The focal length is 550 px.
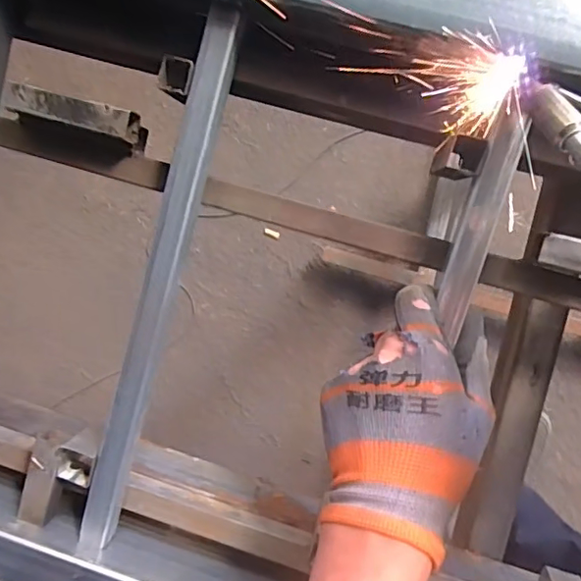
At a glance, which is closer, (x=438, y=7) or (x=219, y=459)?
(x=438, y=7)

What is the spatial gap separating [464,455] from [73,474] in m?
0.264

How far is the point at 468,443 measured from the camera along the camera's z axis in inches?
11.78

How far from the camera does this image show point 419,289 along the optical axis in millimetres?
327

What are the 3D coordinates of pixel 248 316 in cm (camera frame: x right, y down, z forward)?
(-9.3, 5.8, 122.1)

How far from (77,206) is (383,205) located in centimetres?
71.5

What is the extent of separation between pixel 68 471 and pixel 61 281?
42.19 inches

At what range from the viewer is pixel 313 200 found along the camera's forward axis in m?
1.206

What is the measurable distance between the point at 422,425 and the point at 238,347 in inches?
37.52

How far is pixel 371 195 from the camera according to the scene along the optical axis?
1.174 metres

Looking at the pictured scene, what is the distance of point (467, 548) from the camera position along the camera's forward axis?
0.435 meters

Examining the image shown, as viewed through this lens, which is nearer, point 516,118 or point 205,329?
point 516,118

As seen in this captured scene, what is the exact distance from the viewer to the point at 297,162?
1181 millimetres

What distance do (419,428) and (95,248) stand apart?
1189 millimetres

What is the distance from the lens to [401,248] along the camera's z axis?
0.351 metres

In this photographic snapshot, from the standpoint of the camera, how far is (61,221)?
1.311 m

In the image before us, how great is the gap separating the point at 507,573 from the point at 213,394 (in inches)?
35.19

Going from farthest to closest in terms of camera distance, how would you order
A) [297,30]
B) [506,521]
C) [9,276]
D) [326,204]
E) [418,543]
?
[9,276], [326,204], [506,521], [297,30], [418,543]

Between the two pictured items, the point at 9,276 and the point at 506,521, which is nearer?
the point at 506,521

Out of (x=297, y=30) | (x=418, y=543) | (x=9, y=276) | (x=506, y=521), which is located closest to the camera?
(x=418, y=543)

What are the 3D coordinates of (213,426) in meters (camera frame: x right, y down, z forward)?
(-0.174, 0.307, 1.234)

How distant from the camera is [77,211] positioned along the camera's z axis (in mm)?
1302

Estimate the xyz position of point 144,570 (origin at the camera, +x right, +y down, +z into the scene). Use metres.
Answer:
(-0.101, 0.195, 0.378)
